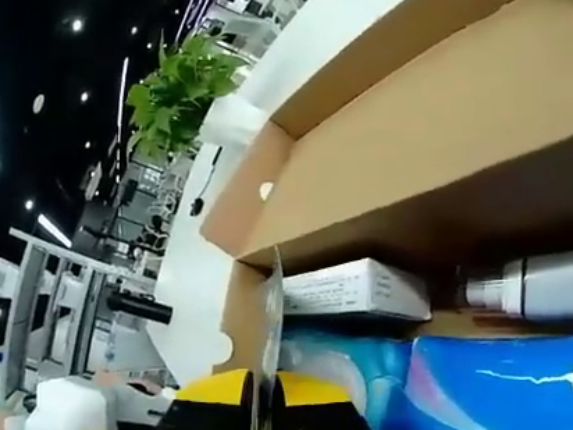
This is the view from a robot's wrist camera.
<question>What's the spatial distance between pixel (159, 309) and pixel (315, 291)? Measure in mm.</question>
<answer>Looks like 827 mm.</answer>
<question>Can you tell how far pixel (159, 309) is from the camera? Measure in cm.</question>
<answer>The camera is 83.9 cm from pixel (159, 309).</answer>
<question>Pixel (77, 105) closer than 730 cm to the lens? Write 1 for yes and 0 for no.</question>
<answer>1</answer>
